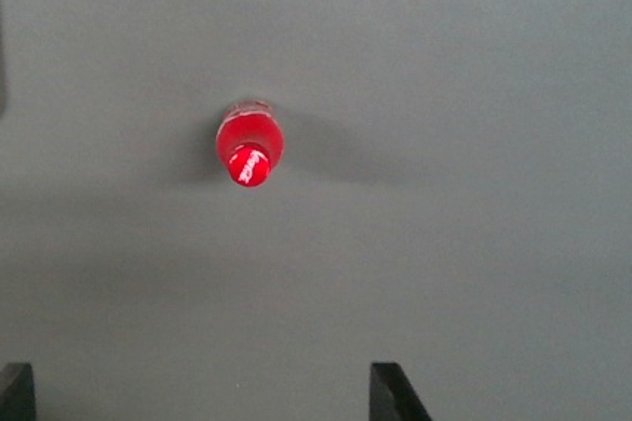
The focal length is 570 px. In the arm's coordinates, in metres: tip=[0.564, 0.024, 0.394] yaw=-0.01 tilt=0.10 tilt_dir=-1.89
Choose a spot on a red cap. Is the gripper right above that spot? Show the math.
Red cap: pixel (250, 159)
Going straight down, the gripper lands at: (235, 140)
Gap right in the picture ≈ 0.015 m
Gap up in the picture ≈ 0.014 m (as if seen from straight overhead; perspective puts the point's pixel below the landing spot)
Picture right, in the arm's axes = (cos(yaw), sin(yaw)) = (cos(-0.01), sin(-0.01)) = (1.000, -0.010)
Picture up, in the arm's axes = (-sin(yaw), cos(yaw)) = (0.010, 1.000)
Move = gap right · picture right + gap up · picture up = 0.015 · (1.000, -0.010) + 0.014 · (0.010, 1.000) = (0.015, 0.014) m
Target = tip + move = (0.564, 0.024) + (0.015, 0.014) = (0.579, 0.038) m
Length of the move = √(0.015² + 0.014²) = 0.021 m
Lined up (within 0.02 m)? 0.021 ≥ 0.02, so no
